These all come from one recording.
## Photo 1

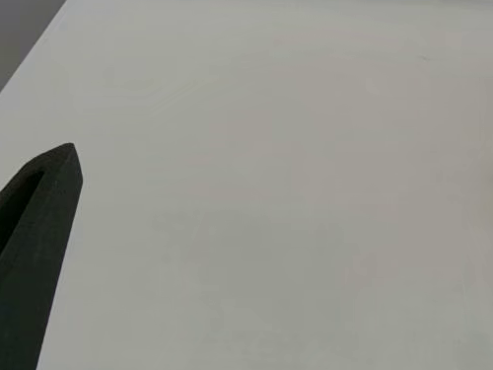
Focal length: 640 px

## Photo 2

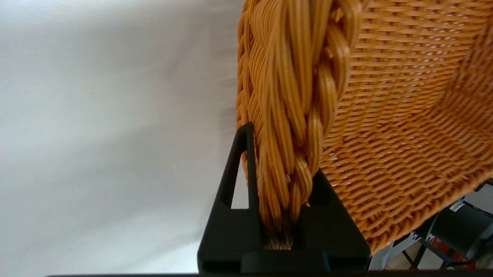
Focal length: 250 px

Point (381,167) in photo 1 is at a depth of 46.4 centimetres.
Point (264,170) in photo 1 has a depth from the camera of 45.7 centimetres.
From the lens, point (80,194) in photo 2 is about 14.7 centimetres away.
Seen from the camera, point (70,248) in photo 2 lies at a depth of 15.8 centimetres.
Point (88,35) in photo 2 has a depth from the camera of 11.8 centimetres.
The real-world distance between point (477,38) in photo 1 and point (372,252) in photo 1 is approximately 33.3 centimetres.
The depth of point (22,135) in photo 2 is 12.2 centimetres.
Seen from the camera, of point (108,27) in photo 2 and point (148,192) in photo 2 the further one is point (148,192) in photo 2.
